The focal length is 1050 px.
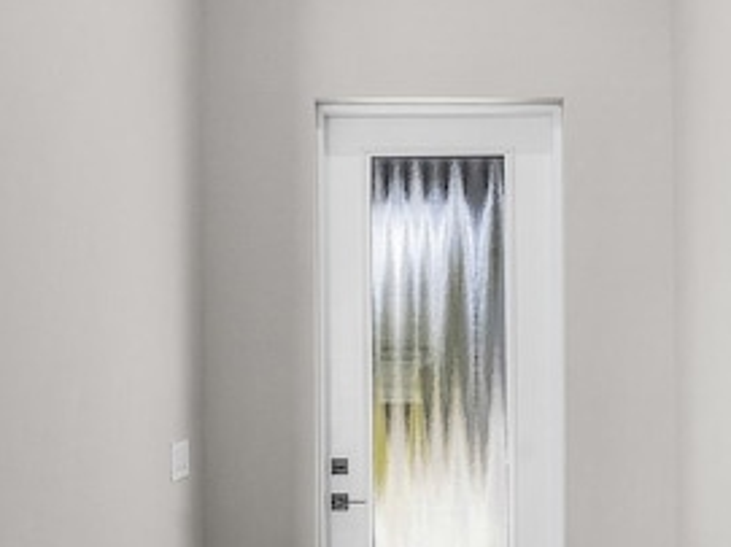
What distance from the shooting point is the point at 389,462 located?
11.7 ft

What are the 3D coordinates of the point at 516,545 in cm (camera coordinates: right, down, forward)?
(52, 93, 349)

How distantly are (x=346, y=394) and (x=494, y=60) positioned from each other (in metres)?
1.21

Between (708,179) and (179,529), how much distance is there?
1.85 m

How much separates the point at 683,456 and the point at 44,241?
2081 millimetres

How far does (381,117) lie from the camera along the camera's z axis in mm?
3649

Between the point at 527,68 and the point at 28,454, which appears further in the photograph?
the point at 527,68

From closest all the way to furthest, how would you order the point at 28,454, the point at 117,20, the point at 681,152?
the point at 28,454, the point at 117,20, the point at 681,152

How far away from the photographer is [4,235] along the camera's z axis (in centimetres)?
193

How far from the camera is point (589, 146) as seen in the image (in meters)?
3.47

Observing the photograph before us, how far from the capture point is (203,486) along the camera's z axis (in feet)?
11.2

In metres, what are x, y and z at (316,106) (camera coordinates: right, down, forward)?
(-0.15, -0.54, 3.58)

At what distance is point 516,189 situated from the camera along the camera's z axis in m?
3.60

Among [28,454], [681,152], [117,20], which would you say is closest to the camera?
[28,454]

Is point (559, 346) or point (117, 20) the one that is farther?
point (559, 346)

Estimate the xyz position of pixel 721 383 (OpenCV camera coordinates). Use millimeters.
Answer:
(967, 300, 2786)

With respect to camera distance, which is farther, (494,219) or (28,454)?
(494,219)

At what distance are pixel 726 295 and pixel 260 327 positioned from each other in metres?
1.50

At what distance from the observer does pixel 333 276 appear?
11.8 feet

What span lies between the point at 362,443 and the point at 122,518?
1.16 meters

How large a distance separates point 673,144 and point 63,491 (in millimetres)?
2236

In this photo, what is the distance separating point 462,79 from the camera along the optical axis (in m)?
3.54

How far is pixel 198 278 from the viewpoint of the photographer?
345cm
